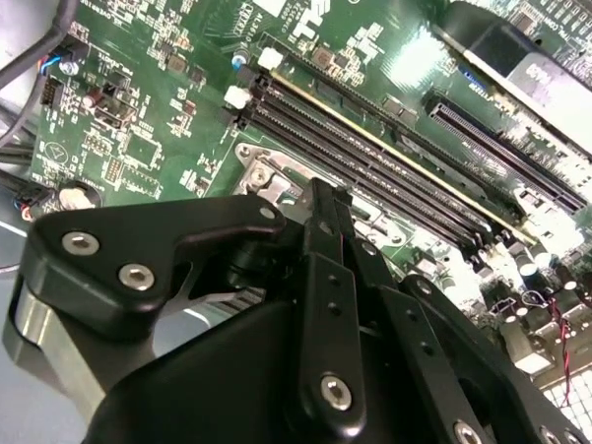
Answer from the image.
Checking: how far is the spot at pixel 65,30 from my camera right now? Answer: About 6.1 in from the camera.
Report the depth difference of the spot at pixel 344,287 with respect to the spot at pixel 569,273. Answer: I'd say -4.6 in.
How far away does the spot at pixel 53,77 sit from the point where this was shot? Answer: Depth: 7.1 in.
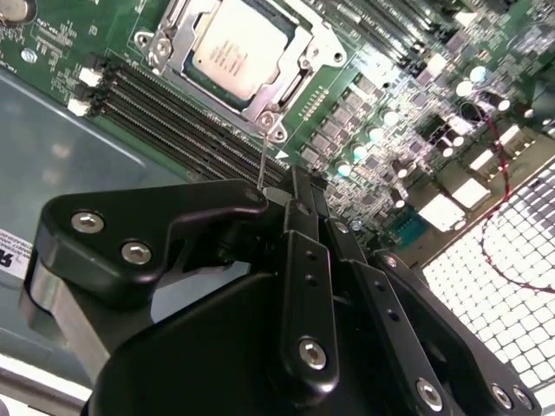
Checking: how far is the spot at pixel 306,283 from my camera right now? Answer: About 3.2 in from the camera.
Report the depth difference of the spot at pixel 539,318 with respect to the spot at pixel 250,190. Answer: I'd say 1.1 in.
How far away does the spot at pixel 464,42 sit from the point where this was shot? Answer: Depth: 6.7 in.
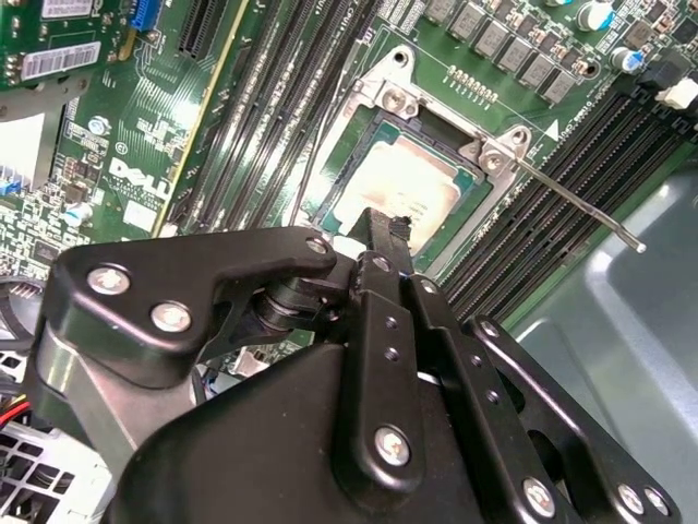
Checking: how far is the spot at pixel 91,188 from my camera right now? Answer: About 7.5 in from the camera.
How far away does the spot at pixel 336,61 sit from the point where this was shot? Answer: Depth: 6.2 in.
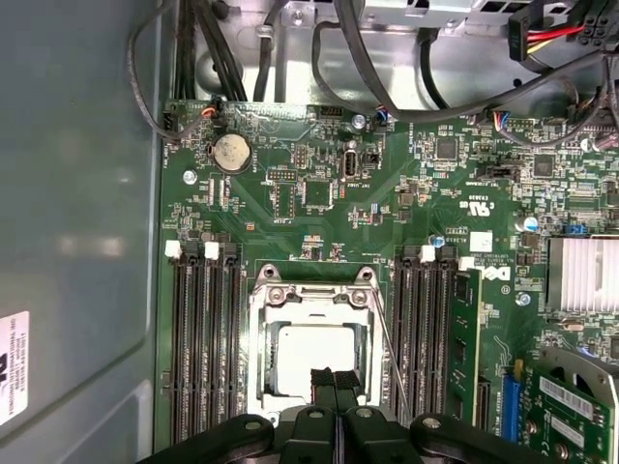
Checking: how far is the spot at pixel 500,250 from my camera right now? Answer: About 8.8 in from the camera.
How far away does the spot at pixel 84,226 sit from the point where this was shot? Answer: Depth: 5.7 in.
